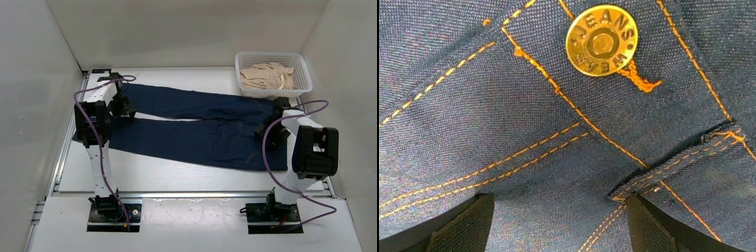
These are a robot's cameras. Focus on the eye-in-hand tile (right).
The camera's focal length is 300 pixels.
The distance between the camera and the brass-coloured button at (601, 41) comes out to 3.7 inches.
Edge to edge, the brass-coloured button at (601, 41) spans 0.9 inches.
